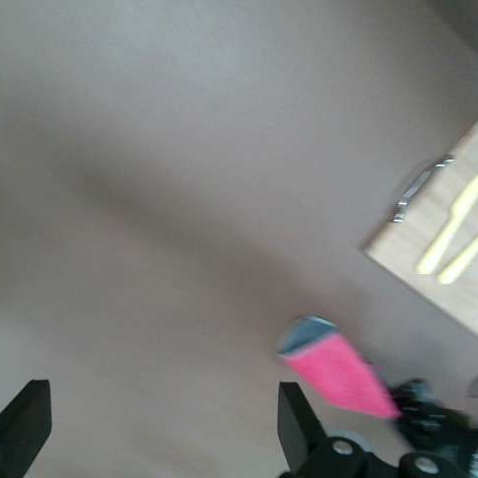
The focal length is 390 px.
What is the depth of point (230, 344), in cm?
63.7
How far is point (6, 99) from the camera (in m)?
0.448
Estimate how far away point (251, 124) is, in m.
0.495
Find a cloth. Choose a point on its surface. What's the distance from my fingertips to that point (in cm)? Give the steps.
Where the fingertips would meet: at (166, 389), depth ≈ 16.4 cm
Cloth: at (333, 370), depth ≈ 62.9 cm
Ahead = object depth - fingertip depth = 62.9 - 16.4 = 46.5 cm
Right of the fingertips ≈ 24.4 cm
Down from the fingertips ≈ 14.7 cm
Distance = √(ahead² + right² + down²) = √(46.5² + 24.4² + 14.7²) = 54.5 cm
